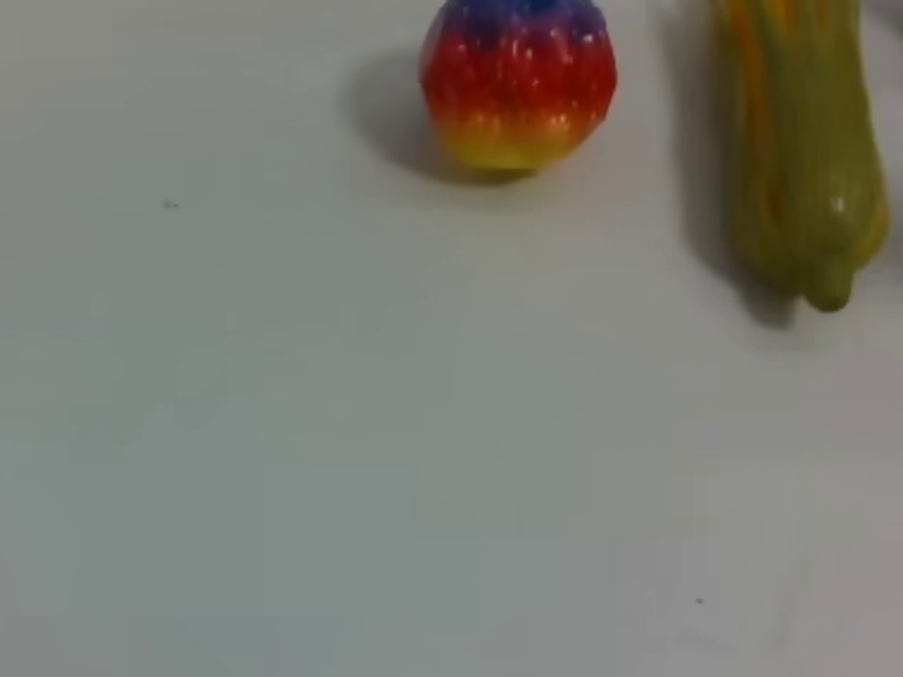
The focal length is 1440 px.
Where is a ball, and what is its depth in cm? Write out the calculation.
Pixel: (519, 74)
Edge pixels: (419, 73), (616, 73)
Apparent size = 616 - 419 = 197 px
True size ≈ 6.8 cm
Distance from the camera = focal length · true size / apparent size = 1440 · 6.8 / 197 = 49.7 cm
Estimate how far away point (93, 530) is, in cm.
42.1
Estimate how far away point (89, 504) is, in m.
0.427
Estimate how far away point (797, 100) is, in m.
0.498
